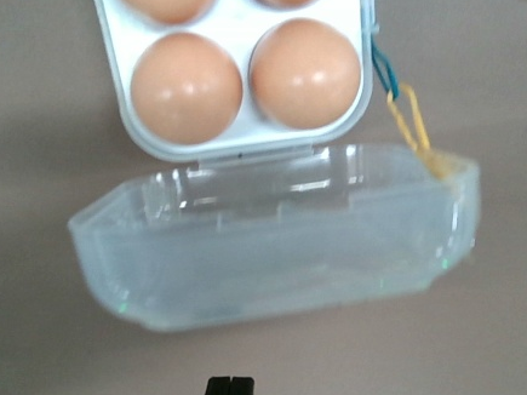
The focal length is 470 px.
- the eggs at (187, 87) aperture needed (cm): 4.1
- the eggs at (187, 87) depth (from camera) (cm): 16.8
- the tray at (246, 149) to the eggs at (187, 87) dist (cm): 3.6
